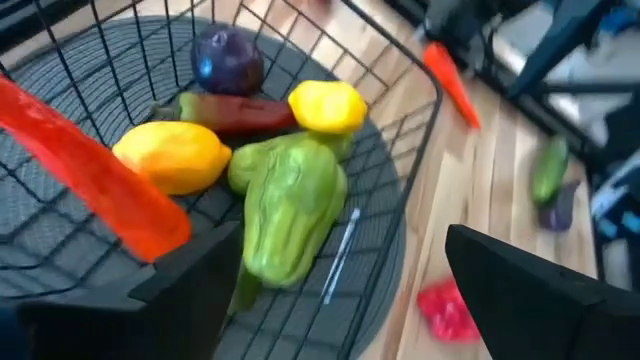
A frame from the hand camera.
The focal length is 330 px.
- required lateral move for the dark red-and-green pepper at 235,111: left
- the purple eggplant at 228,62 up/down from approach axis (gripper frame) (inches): up 2.3
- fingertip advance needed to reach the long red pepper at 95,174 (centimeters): 7.5
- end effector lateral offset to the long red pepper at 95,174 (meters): left 0.138
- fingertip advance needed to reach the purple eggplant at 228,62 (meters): 0.197
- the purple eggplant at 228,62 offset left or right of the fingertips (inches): left 3.6
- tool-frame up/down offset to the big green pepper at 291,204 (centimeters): down 2.9
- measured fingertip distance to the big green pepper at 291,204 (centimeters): 10.4
